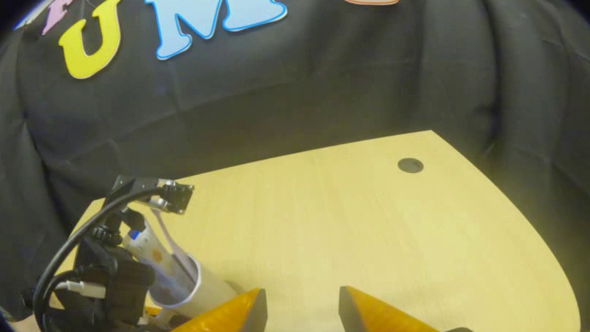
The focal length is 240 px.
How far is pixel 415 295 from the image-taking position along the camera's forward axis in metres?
0.220

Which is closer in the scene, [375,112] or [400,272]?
[400,272]

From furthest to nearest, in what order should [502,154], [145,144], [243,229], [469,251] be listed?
[145,144], [502,154], [243,229], [469,251]

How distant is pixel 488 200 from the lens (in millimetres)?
315

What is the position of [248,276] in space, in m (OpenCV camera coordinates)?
(-0.070, 0.180, 0.300)

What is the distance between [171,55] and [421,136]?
710 millimetres

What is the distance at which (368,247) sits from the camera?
0.307m

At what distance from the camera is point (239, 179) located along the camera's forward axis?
21.44 inches

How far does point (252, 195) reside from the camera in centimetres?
47.9

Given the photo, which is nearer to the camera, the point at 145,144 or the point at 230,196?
the point at 230,196

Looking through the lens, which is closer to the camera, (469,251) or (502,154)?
(469,251)

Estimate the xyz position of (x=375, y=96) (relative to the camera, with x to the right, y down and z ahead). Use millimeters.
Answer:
(204, -206, 553)

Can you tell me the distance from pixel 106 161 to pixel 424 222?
949 mm

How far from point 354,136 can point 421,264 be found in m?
0.429

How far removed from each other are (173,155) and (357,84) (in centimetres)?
56.7

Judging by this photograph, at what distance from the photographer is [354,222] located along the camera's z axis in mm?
356

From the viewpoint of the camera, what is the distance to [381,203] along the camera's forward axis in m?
0.382

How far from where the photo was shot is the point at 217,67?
20.43 inches

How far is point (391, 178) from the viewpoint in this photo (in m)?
0.435

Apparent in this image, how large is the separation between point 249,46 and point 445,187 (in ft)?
1.812

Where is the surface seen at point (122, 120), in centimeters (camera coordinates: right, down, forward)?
(-53.9, -18.1, 57.7)

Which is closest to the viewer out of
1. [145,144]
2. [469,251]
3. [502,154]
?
[469,251]

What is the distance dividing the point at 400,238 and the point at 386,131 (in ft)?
1.269
